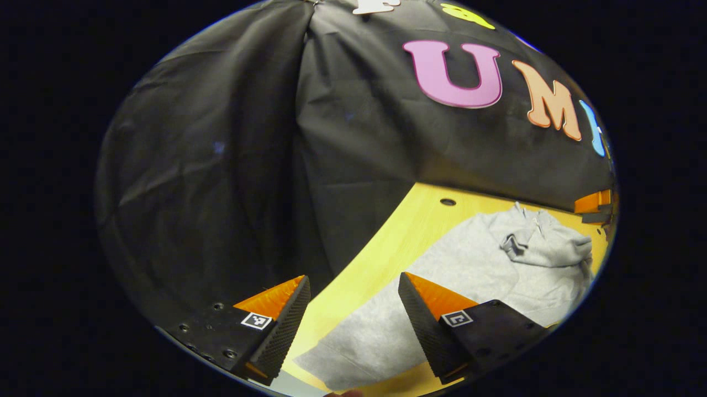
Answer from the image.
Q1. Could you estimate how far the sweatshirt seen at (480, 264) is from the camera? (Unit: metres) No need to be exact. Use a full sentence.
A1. From where the picture was taken, the sweatshirt seen at (480, 264) is about 0.24 metres away.

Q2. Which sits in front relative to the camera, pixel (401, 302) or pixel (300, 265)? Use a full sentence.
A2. In the comparison between pixel (401, 302) and pixel (300, 265), the closer to the camera is pixel (401, 302).

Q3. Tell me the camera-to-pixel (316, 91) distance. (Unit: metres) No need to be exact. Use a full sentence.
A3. Relative to the camera, pixel (316, 91) sits at a depth of 0.50 metres.

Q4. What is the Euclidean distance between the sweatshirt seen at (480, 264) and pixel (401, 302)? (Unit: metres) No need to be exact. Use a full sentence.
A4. As the crow flies, the sweatshirt seen at (480, 264) to pixel (401, 302) is 0.17 metres.

